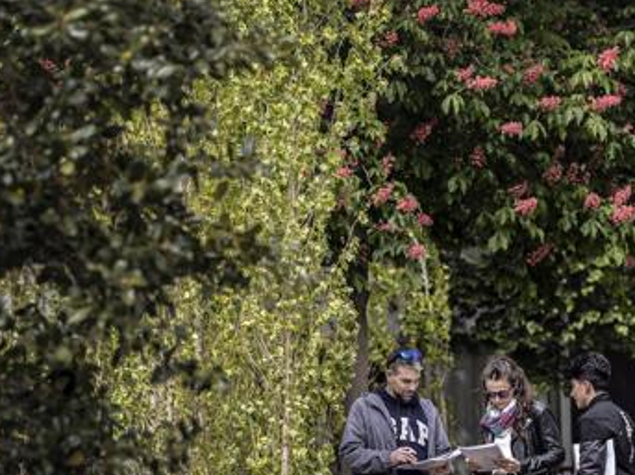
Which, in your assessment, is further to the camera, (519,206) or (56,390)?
(519,206)

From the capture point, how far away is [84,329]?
7.37m

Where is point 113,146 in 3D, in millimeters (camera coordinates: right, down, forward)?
(-588, -262, 7727)

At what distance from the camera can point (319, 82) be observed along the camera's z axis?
14.1 m

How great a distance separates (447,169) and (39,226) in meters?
15.3

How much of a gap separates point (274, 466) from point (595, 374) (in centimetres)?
168

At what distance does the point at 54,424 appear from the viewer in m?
7.44

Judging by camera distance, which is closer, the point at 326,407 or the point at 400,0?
the point at 326,407

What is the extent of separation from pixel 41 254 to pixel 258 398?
6414mm

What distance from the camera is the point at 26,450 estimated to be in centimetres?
748

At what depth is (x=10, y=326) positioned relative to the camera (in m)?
7.48

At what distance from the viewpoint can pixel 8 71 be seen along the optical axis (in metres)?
7.49

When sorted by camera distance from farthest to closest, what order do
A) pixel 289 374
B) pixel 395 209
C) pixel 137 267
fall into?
pixel 395 209
pixel 289 374
pixel 137 267

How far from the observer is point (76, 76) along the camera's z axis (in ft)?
24.8

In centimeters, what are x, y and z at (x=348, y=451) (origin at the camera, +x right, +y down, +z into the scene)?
(16, 108, 1339)

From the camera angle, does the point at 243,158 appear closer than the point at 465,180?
Yes

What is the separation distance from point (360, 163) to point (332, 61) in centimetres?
608

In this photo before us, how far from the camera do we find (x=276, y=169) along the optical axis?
13.8 meters

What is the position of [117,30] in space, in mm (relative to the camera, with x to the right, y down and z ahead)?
(-545, -565, 7305)

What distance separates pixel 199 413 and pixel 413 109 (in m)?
8.51

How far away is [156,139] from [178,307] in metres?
1.47

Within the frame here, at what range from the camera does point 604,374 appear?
13528 millimetres

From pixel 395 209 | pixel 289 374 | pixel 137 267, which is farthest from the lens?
pixel 395 209
